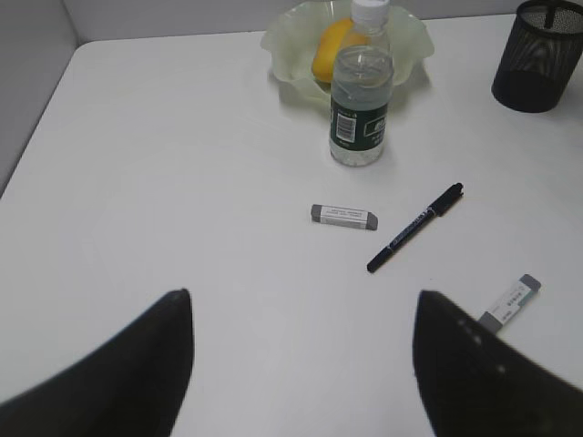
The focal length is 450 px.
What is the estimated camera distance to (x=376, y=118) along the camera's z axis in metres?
0.44

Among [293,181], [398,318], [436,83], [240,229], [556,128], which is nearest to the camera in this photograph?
[398,318]

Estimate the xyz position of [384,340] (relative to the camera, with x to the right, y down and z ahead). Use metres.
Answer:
(0.075, 0.111, 0.361)

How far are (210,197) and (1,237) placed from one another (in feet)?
0.68

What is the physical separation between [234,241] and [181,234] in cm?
5.4

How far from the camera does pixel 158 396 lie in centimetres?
9.6

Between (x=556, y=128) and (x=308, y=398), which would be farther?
(x=556, y=128)

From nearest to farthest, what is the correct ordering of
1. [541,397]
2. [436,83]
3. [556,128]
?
[541,397] → [556,128] → [436,83]

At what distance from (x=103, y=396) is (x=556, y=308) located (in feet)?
1.29

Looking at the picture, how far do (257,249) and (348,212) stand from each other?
95 mm

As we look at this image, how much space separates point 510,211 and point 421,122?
0.497ft

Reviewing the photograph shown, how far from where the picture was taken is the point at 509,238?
0.42m

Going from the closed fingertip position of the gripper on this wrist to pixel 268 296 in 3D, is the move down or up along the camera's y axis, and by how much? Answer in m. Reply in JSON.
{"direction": "down", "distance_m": 0.047}

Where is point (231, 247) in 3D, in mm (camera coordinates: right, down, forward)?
(-57, 43, 428)

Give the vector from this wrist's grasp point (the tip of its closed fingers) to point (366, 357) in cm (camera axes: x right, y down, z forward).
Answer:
(5.6, 8.6, 23.3)

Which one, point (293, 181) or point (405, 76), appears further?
point (405, 76)

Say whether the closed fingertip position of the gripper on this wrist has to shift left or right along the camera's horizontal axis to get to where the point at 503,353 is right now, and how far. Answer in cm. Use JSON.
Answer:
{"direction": "right", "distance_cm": 3.7}

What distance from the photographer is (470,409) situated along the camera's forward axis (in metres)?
0.09

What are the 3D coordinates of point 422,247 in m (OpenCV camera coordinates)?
(0.121, 0.042, 0.418)

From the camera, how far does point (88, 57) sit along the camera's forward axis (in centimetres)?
65.9

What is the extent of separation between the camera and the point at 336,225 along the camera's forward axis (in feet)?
1.44

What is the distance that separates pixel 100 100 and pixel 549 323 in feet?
1.84

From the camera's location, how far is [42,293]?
0.40 meters

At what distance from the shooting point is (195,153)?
516 millimetres

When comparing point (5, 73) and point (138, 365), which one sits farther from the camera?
point (5, 73)

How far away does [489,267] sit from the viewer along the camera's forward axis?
0.40 m

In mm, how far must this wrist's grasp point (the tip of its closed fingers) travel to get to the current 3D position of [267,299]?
276
